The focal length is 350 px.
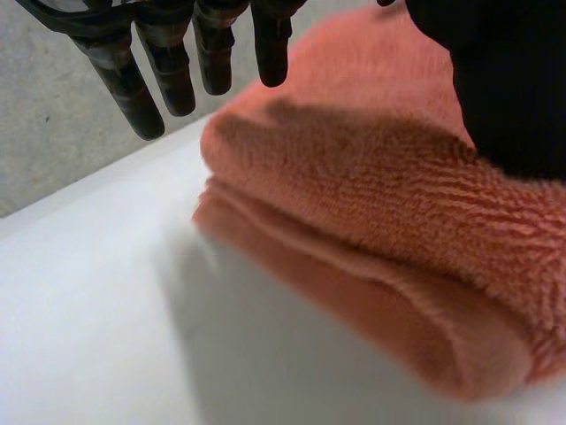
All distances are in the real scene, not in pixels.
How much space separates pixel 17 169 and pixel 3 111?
8.4 centimetres

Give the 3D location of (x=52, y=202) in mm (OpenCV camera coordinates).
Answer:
(-349, -20, 520)

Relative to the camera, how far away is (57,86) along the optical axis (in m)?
0.52

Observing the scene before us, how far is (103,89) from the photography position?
0.55 m

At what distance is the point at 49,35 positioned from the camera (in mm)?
504

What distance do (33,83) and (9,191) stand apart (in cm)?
16.4

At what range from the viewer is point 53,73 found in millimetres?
514

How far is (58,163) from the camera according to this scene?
53.6 cm

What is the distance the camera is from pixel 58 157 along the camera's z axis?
0.54 meters

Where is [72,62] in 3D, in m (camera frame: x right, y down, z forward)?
(-0.320, -0.232, 0.522)

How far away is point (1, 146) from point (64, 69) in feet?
0.48

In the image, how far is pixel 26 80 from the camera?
50.1 centimetres

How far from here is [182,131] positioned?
0.63 meters
